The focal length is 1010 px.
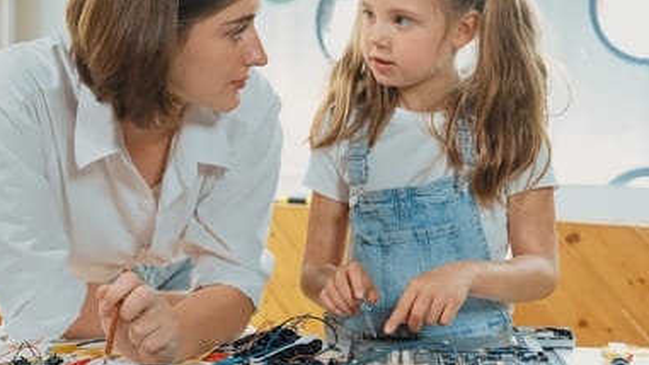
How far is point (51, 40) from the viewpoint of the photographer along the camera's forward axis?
1.44 metres

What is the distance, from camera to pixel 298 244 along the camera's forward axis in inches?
105

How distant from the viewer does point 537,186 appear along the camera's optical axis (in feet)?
4.90

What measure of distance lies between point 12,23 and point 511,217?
2.34m

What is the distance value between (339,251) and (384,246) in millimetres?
131

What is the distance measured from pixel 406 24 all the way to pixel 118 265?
572 millimetres

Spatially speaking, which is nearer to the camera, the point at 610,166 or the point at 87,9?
the point at 87,9

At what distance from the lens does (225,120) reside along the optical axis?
147cm

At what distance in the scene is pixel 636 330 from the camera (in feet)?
7.30

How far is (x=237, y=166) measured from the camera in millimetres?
1470

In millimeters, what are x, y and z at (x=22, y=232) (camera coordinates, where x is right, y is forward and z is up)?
(-389, 1285, -65)

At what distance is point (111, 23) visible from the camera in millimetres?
1320

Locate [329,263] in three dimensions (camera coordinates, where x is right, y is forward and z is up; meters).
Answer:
(0.01, 1.58, -0.13)

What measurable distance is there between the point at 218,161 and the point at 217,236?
111mm

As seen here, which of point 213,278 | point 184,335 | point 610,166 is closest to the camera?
point 184,335

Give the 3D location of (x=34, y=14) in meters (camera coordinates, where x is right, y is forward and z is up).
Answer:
(-0.97, 3.34, 0.56)

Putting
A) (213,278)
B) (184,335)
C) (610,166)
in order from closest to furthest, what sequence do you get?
(184,335), (213,278), (610,166)

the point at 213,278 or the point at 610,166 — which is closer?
the point at 213,278

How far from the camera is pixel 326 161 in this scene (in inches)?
62.3

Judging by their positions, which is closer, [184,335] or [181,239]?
[184,335]

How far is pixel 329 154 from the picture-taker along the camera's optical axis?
62.2 inches

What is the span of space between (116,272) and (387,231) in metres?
0.43

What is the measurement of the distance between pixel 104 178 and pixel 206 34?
10.1 inches
